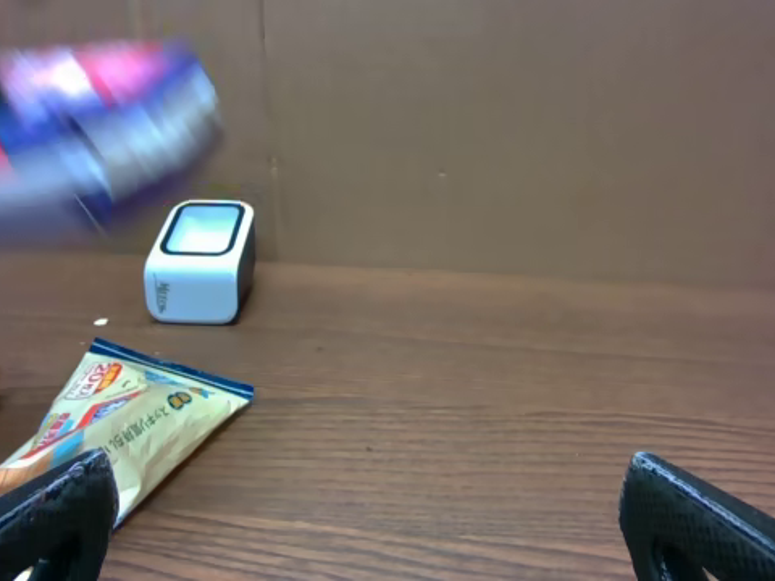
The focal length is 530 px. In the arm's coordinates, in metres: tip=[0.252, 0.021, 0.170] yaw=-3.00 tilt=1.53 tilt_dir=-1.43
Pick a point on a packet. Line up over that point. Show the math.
Packet: at (31, 113)
Going straight down, the gripper lands: below the image
Error right in the image ≈ -0.150 m
Error up in the image ≈ 0.169 m
Image right, in the arm's axes = (cos(yaw), sin(yaw)) = (cos(-3.00), sin(-3.00)) = (-0.990, -0.141)
Image up, in the arm's axes = (-sin(yaw), cos(yaw)) = (0.141, -0.990)
Move = error right · image right + error up · image up = -0.150 · (-0.990, -0.141) + 0.169 · (0.141, -0.990) = (0.172, -0.146) m
Target = tip + move = (0.252, 0.021) + (0.172, -0.146) = (0.424, -0.125) m
Distance to move = √(0.172² + (-0.146)²) = 0.226 m
Lined up before the move (within 0.02 m)? 0.226 ≥ 0.02, so no
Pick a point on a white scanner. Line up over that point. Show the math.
White scanner: at (199, 262)
Going straight down, the gripper lands: below the image
Error right in the image ≈ -0.158 m
Error up in the image ≈ 0.381 m
Image right, in the arm's axes = (cos(yaw), sin(yaw)) = (cos(-3.00), sin(-3.00)) = (-0.990, -0.141)
Image up, in the arm's axes = (-sin(yaw), cos(yaw)) = (0.141, -0.990)
Move = error right · image right + error up · image up = -0.158 · (-0.990, -0.141) + 0.381 · (0.141, -0.990) = (0.210, -0.355) m
Target = tip + move = (0.252, 0.021) + (0.210, -0.355) = (0.462, -0.334) m
Distance to move = √(0.210² + (-0.355)²) = 0.412 m
Lined up before the move (within 0.02 m)? 0.412 ≥ 0.02, so no
